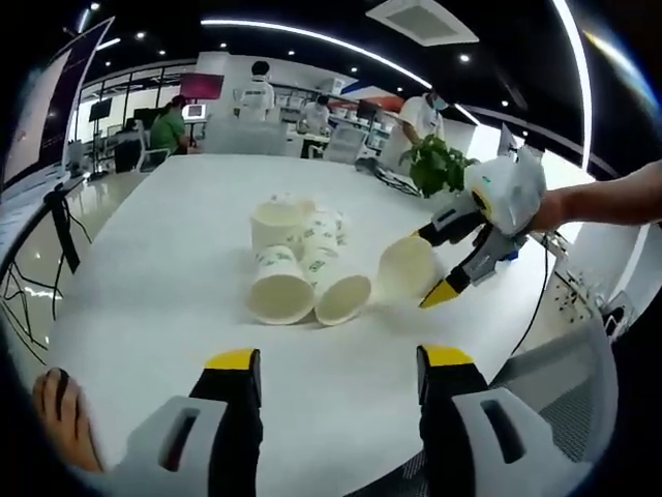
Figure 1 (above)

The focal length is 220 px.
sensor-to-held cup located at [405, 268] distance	235 mm
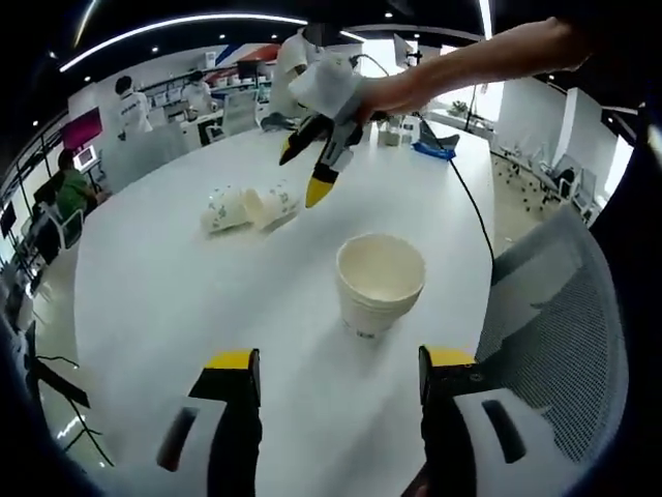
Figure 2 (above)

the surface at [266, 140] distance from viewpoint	834 mm
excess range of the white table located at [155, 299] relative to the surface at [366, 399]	64 mm
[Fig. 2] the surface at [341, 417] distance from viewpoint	169 mm
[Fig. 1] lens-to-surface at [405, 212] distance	725 mm
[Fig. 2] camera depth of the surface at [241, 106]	1832 mm
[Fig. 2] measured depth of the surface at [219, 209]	331 mm
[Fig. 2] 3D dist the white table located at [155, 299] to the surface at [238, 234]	189 mm
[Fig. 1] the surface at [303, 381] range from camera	188 mm
